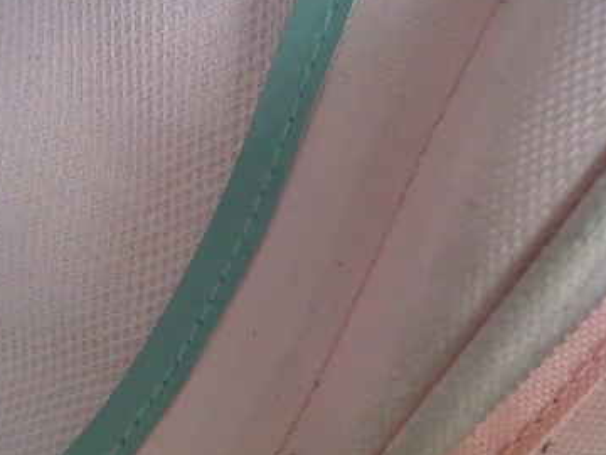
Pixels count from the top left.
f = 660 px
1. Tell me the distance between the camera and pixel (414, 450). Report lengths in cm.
Approx. 6.5 centimetres
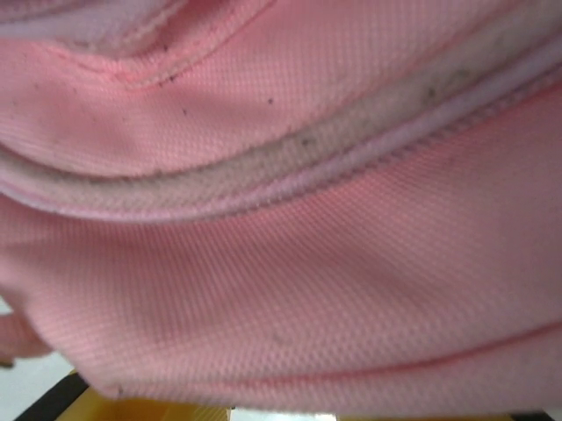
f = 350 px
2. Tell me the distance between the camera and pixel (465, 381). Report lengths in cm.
Approx. 5.3 centimetres
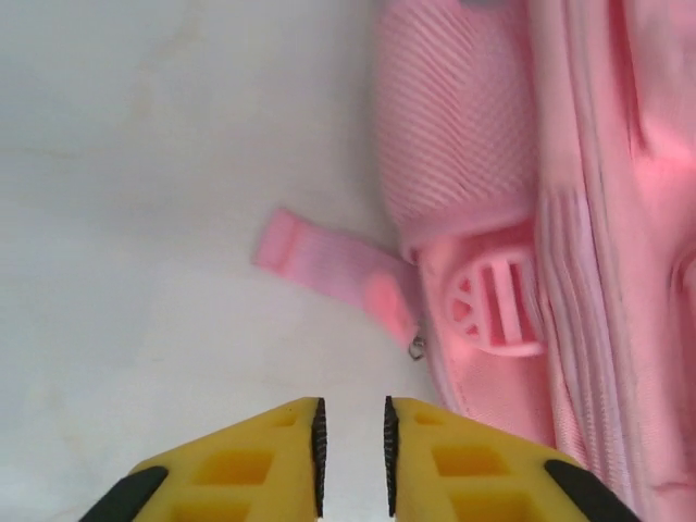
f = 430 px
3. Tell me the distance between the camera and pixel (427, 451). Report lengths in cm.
Approx. 6.8 centimetres
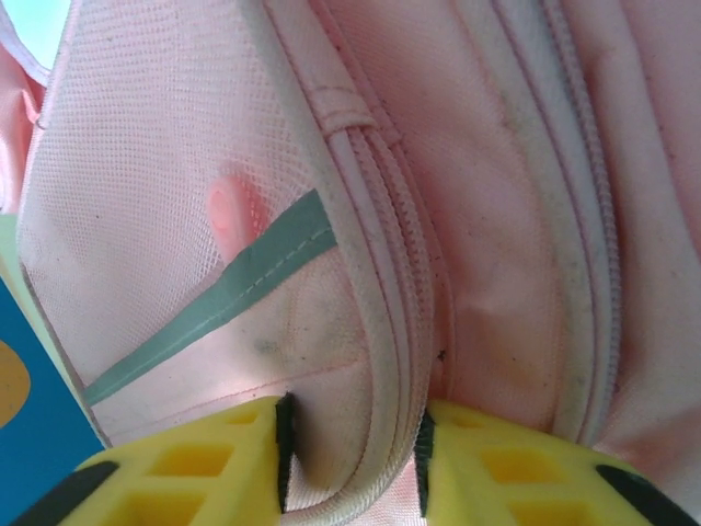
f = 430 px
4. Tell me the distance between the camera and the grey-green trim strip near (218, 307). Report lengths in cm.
Approx. 10.8 centimetres
